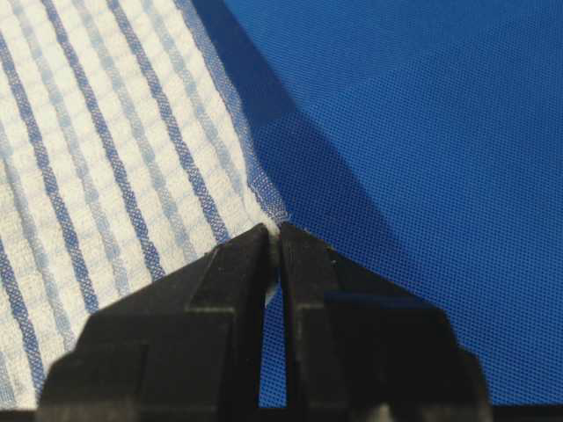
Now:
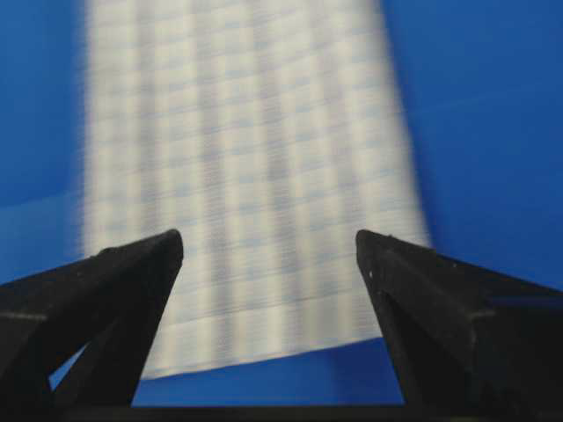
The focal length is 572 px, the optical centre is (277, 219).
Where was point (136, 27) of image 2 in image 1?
out of view
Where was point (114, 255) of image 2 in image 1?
on the gripper
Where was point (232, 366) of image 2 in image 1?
out of view
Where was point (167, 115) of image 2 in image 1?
out of view
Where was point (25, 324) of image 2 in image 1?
on the gripper
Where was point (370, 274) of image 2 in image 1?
on the gripper
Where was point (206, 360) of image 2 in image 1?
out of view
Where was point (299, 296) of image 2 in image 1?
out of view
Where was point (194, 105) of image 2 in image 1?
out of view
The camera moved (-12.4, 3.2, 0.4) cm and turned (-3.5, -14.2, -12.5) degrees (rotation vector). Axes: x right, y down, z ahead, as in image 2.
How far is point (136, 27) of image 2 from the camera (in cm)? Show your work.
Same point in image 1: out of view, so can't triangulate
Estimated depth ≈ 27.4 cm
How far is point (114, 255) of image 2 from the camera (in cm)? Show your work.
Same point in image 1: it moves with the camera, so can't triangulate
Estimated depth ≈ 11.9 cm
